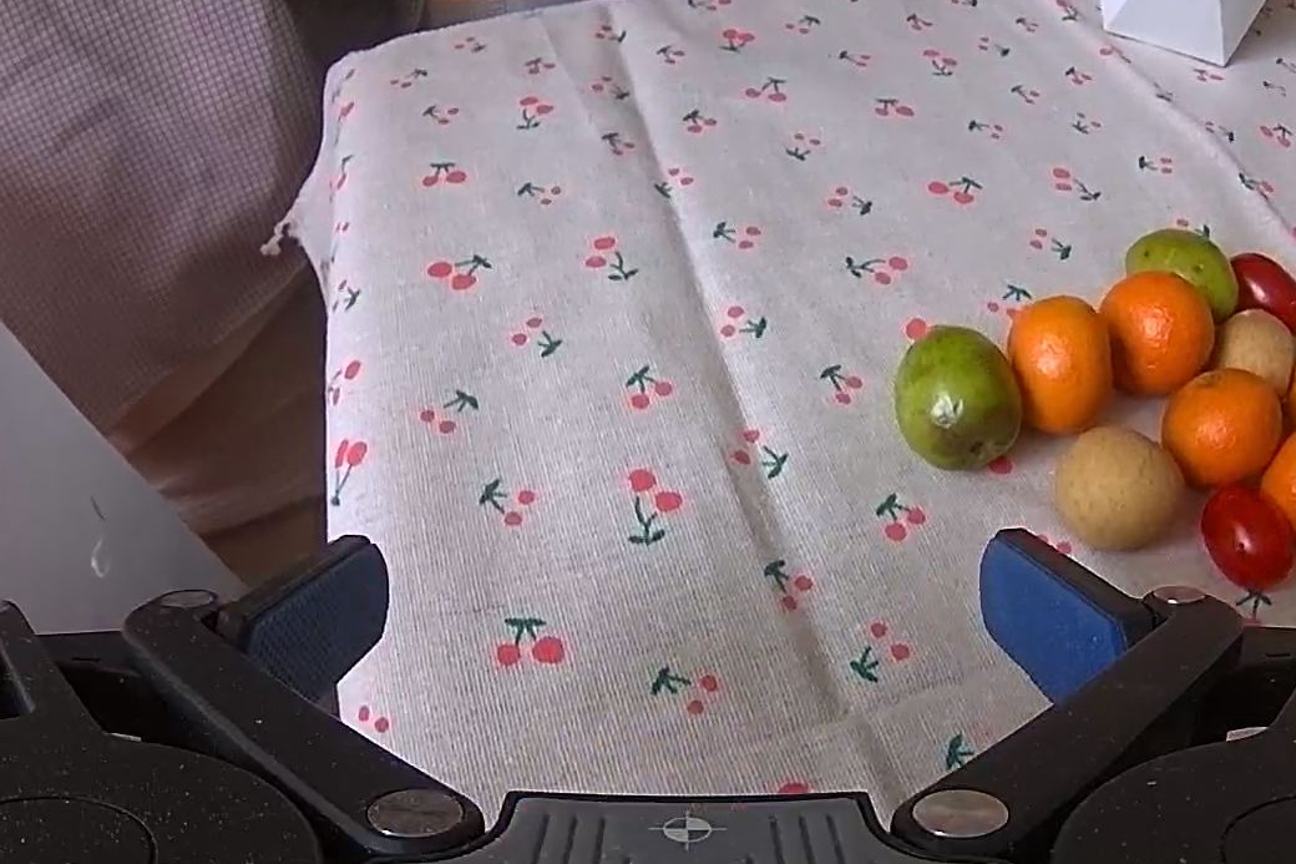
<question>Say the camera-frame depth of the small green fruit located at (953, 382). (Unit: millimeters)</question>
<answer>Approx. 199mm</answer>
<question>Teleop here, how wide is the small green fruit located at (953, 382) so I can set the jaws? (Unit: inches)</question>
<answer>Approx. 1.1in</answer>
